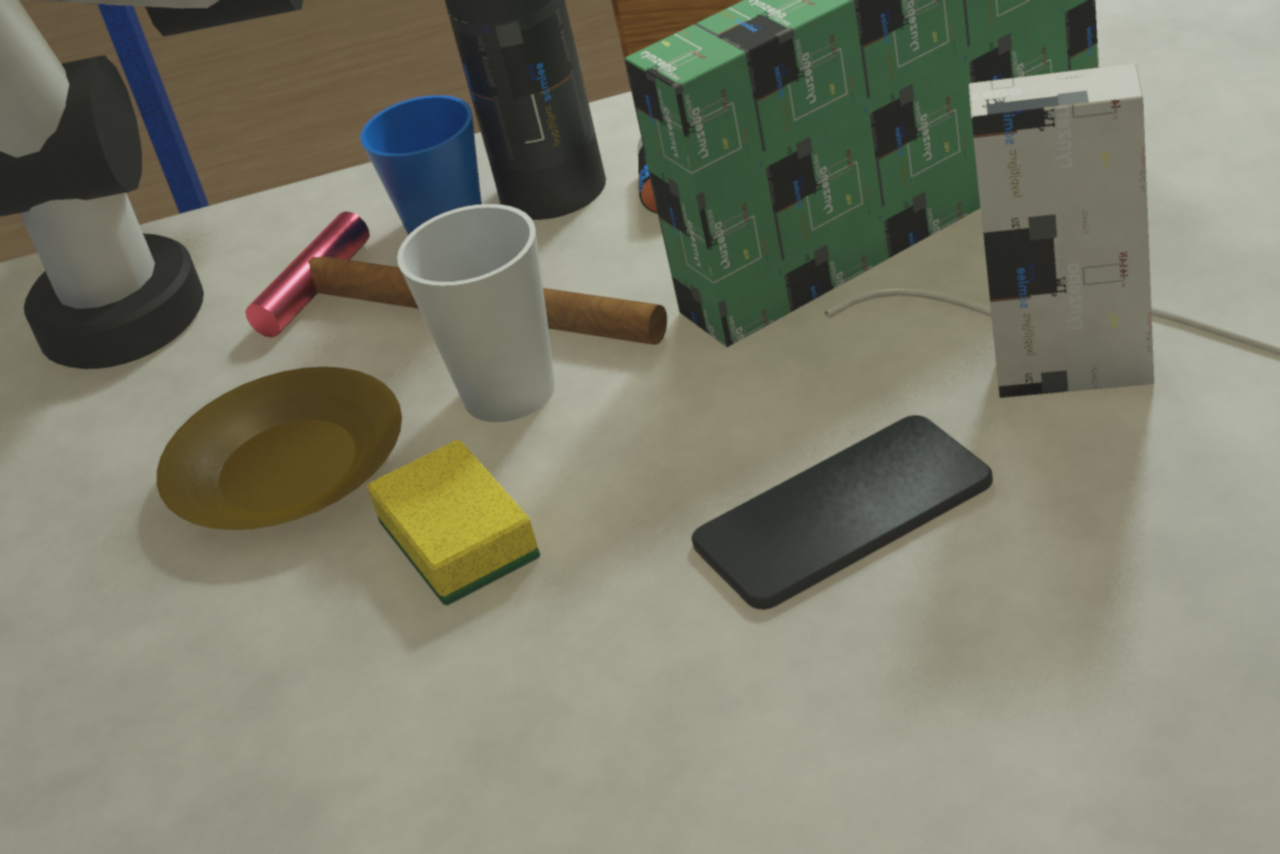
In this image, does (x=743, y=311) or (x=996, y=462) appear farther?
(x=743, y=311)

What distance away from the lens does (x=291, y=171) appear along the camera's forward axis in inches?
135.39

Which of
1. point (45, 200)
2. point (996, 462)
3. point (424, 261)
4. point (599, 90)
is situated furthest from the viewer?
point (599, 90)

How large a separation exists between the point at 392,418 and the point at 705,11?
118.4 cm

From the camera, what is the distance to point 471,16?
4.198 ft

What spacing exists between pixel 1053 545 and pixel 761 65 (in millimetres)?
317

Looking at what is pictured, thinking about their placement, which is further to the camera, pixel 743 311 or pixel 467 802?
pixel 743 311

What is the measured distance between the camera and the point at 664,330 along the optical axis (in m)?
1.234

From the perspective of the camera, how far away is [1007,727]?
94.2 cm

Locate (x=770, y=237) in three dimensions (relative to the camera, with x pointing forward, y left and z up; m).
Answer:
(1.193, -0.078, 0.113)

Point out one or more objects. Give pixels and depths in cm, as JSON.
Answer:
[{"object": "cup", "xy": [484, 310], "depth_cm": 113.9}, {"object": "hammer", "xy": [389, 287], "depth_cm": 130.2}]

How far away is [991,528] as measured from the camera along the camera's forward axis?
104.9cm

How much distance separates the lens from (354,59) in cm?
372.6

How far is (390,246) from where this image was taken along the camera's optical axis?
1.380m

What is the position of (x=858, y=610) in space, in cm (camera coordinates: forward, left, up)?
(102.0, -11.1, -9.3)

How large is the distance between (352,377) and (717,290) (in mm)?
232

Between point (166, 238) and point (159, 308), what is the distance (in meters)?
0.078

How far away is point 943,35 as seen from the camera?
3.921ft
